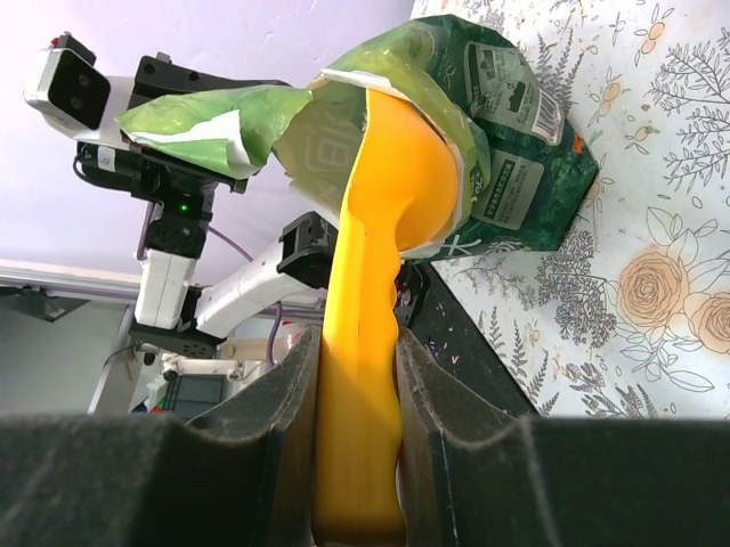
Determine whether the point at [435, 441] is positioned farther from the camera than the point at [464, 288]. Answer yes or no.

No

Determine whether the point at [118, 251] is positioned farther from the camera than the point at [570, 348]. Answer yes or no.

Yes

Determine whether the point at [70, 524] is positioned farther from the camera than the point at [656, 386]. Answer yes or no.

No

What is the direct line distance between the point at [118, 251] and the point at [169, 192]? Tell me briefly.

Roughly 47.7 cm.

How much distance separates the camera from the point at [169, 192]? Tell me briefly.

43.6 cm.

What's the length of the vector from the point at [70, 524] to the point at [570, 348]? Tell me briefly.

It comes to 28.9 cm.

